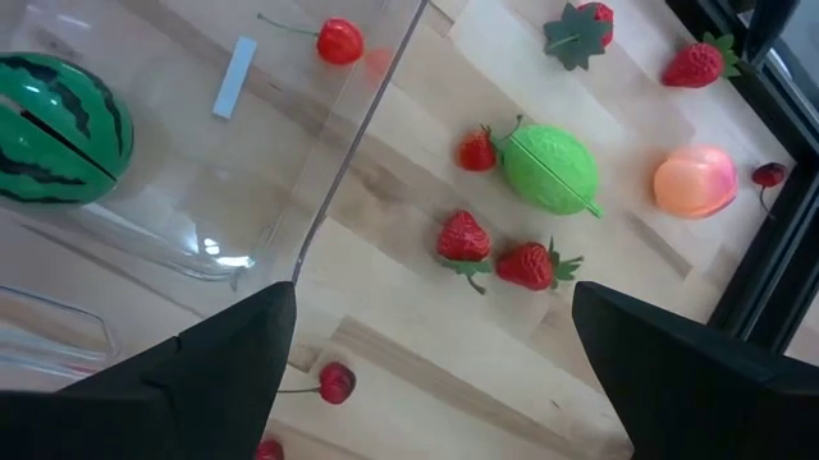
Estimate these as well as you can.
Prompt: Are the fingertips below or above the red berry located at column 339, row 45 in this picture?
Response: In the picture, the fingertips are below the red berry located at column 339, row 45.

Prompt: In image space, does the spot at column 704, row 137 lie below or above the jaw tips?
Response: The spot at column 704, row 137 appears above the jaw tips in the picture.

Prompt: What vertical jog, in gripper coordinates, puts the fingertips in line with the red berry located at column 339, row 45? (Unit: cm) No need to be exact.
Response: It's 7 cm up.

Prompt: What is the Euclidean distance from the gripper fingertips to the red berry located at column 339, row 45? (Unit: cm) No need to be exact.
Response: Looks like 17 cm.

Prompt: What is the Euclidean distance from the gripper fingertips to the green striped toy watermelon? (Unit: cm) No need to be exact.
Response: Looks like 16 cm.

